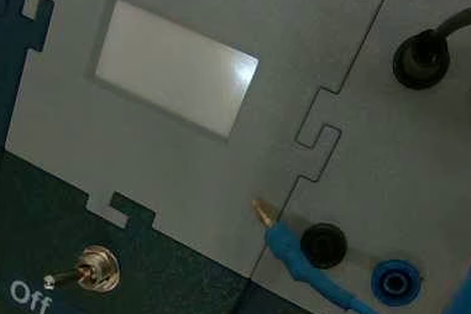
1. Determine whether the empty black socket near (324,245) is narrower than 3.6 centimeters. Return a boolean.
true
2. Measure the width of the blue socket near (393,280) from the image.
approximately 1.4 centimeters
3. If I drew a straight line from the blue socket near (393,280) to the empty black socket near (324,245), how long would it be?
approximately 2.3 centimeters
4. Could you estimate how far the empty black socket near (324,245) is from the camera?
approximately 15.8 centimeters
